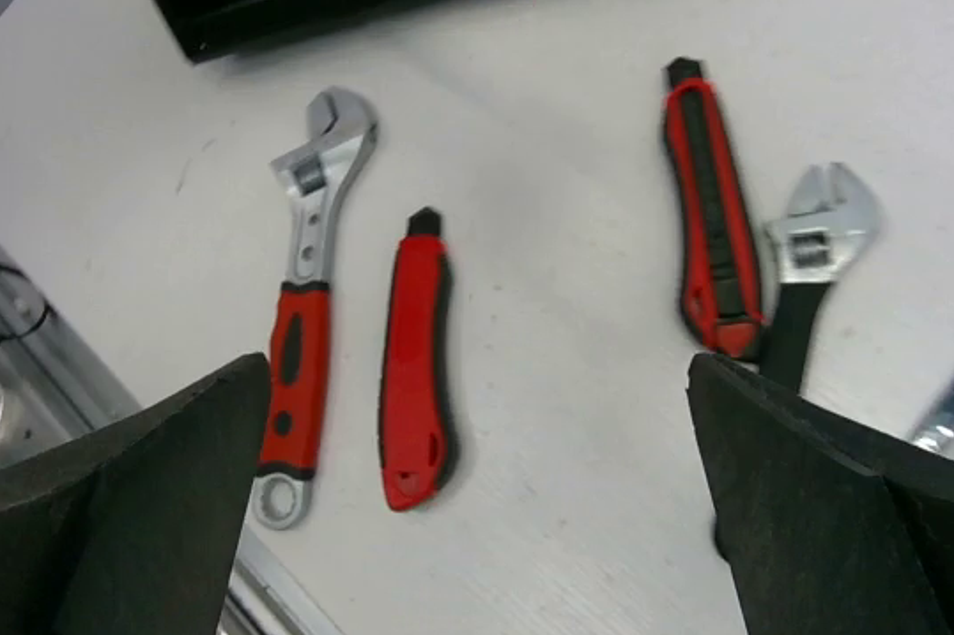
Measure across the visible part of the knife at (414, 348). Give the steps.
Physical size ≈ 14.1 cm
Edge pixels: (414, 232), (414, 506)
Size in pixels = 506 - 232 = 274 px
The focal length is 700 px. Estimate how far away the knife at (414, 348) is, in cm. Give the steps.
Distance = focal length * physical size / size in pixels = 700 * 14.1 / 274 = 36.0 cm
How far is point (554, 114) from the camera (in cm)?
39.0
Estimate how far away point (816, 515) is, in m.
0.092
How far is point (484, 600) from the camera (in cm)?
33.1
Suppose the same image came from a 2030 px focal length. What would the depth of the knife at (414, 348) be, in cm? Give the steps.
Distance = focal length * physical size / size in pixels = 2030 * 14.1 / 274 = 104.5 cm
